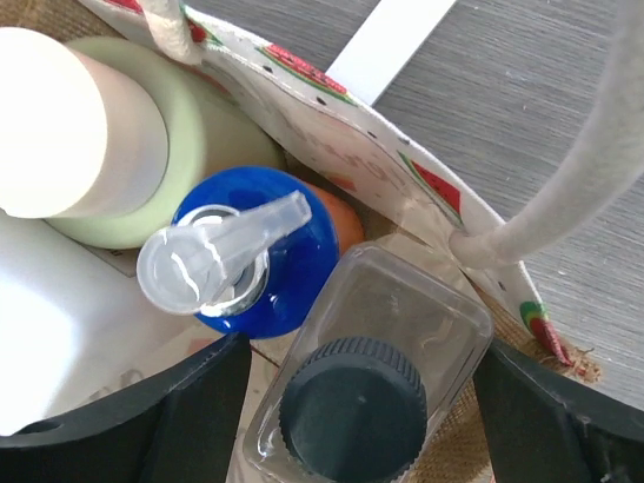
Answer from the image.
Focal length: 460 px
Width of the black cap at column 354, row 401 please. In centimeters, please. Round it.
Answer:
Maybe 3 cm.
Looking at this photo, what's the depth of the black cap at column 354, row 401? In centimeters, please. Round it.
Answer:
Depth: 10 cm.
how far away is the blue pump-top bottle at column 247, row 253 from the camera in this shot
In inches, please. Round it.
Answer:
The depth is 5 in.
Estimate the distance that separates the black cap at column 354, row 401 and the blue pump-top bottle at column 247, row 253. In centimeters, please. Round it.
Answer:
It's about 5 cm.
